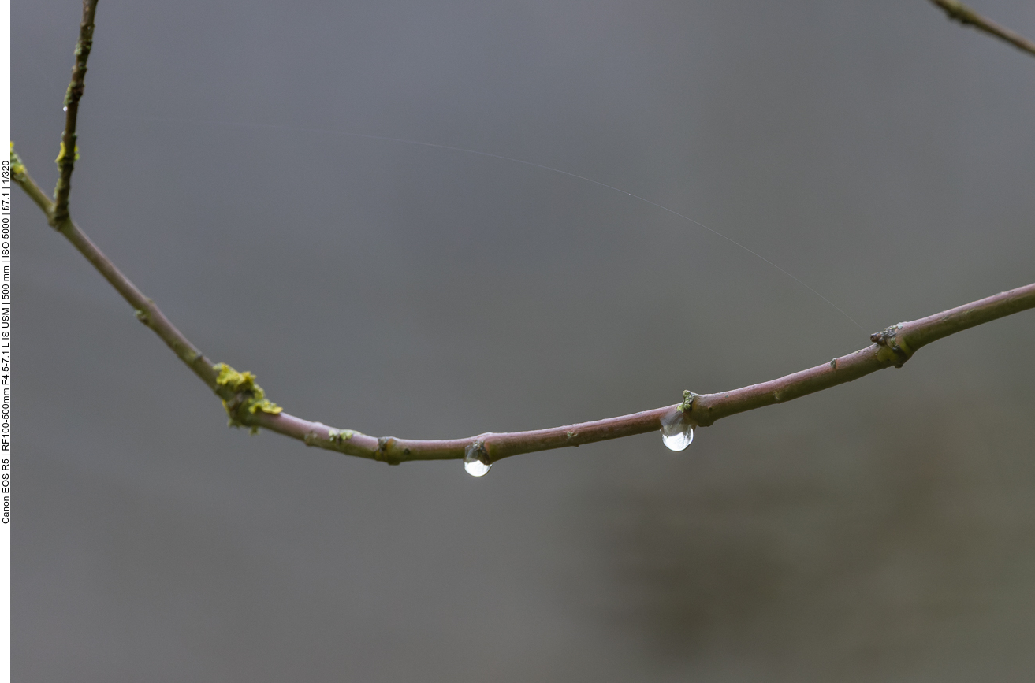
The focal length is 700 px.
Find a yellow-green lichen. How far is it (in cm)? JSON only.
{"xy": [243, 395], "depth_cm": 10.8}
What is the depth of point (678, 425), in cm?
9.7
